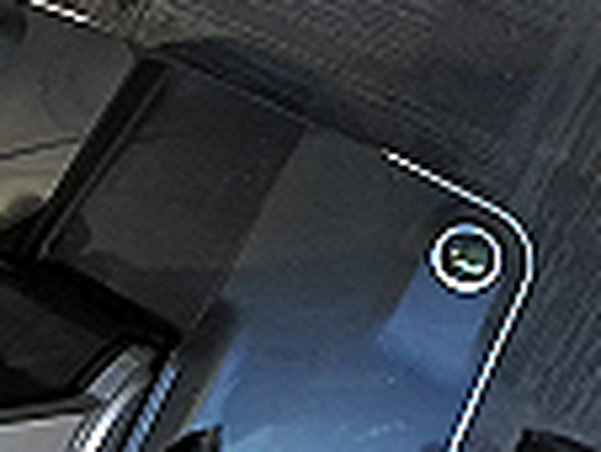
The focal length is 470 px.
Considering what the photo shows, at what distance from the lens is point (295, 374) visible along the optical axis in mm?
396

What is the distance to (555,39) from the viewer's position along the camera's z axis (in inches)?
26.57

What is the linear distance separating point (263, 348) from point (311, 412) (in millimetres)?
66

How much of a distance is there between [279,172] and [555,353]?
46.3cm

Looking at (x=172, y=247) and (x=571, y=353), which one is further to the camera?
(x=571, y=353)

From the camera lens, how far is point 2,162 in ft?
1.489

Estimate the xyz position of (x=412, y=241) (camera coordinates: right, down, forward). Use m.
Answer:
(0.098, 0.014, 0.409)

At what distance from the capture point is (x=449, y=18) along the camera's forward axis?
2.287ft

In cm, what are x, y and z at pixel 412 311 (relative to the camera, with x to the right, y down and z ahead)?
(9.5, 7.3, 39.8)

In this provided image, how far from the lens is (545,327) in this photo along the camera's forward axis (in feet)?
2.101

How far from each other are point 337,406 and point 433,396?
3.13 inches

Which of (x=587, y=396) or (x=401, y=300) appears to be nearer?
(x=401, y=300)

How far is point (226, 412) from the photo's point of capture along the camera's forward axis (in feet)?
1.286

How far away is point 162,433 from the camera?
15.29 inches

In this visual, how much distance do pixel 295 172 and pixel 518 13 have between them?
19.17 inches

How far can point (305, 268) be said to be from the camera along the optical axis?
41.4 centimetres

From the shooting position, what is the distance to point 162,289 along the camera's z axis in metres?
0.443

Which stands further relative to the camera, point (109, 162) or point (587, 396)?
point (587, 396)

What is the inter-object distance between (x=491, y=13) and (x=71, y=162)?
24.20 inches

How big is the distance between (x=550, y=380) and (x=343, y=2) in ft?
2.053

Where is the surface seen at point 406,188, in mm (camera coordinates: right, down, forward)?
(95, -33, 419)
